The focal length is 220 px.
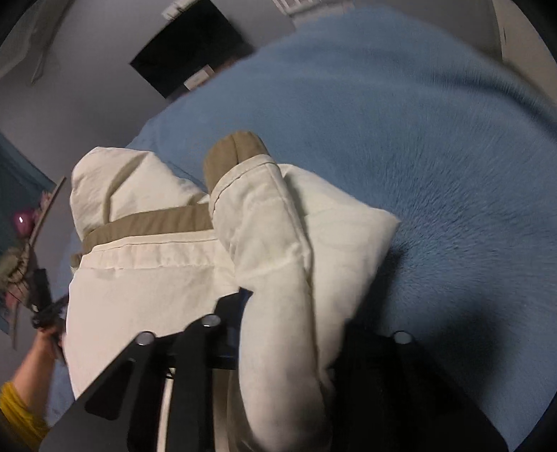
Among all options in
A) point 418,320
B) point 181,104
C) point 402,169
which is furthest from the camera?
point 181,104

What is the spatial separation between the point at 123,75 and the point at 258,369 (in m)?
1.858

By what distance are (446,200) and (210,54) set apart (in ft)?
4.605

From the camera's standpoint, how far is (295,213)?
10.2 centimetres

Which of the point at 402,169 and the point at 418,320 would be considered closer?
the point at 418,320

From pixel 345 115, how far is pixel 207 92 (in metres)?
0.457

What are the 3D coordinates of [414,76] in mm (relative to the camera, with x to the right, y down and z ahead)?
(121, -131, 132)

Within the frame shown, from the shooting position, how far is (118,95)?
1.133m

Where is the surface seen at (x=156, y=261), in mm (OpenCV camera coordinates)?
(-105, 30, 167)

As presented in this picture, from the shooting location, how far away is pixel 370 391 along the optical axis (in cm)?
4.7

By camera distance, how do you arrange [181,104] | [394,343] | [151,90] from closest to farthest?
[394,343] → [181,104] → [151,90]

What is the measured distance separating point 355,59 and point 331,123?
0.119 meters

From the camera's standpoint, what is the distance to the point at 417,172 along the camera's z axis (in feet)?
0.365

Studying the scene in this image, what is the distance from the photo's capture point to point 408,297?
92mm

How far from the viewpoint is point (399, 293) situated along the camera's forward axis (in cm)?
9.6

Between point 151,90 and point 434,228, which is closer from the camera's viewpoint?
point 434,228

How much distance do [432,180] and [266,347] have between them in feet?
0.401

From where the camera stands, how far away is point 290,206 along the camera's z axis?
102mm

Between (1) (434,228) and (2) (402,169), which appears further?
(2) (402,169)

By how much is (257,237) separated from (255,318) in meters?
0.035

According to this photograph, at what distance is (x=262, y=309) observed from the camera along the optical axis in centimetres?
8.3

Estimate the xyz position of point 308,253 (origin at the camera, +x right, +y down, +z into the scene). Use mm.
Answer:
(13, 12, 95)

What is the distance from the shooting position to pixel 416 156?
113 mm
